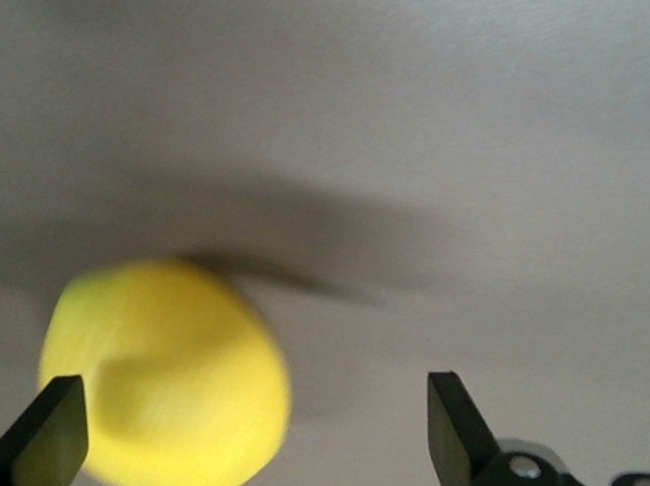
**What horizontal-and-vertical displacement aligns the gripper with the lemon, in centimeters?**
left 2.2, up 0.5

**Where along the depth axis is the lemon, counting from the camera, in centimeters? Leave out the unit.**
16.2

